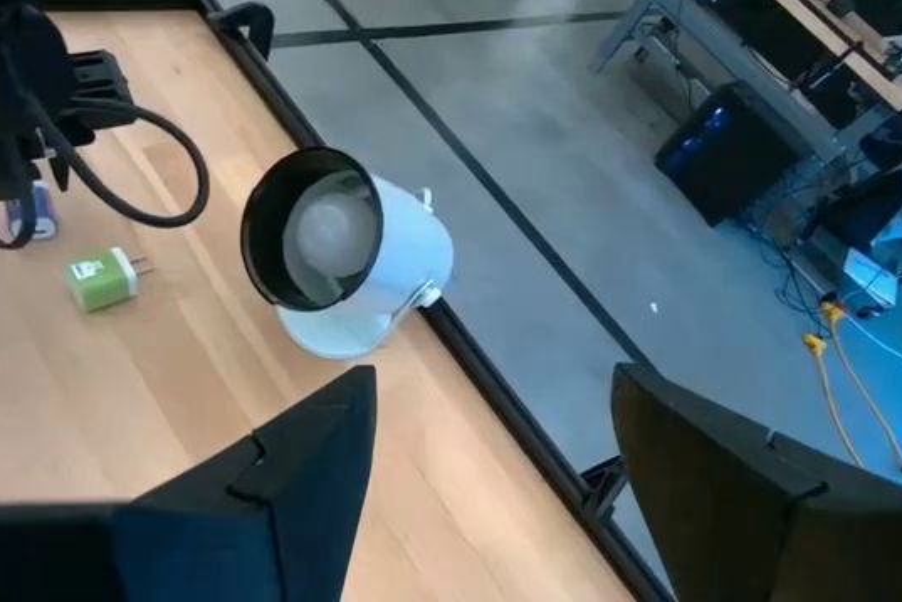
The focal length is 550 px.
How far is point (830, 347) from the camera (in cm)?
256.2
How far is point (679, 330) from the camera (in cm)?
213.9
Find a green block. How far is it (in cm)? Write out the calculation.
Location: (103, 276)
Edge pixels: (94, 256), (112, 304)
Size in the image = √((112 − 94)² + (304 − 256)²) = 51 px
True size ≈ 3.7 cm
Distance = focal length × true size ÷ size in the image = 550 × 3.7 ÷ 51 = 39.9 cm
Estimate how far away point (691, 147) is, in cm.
264.4
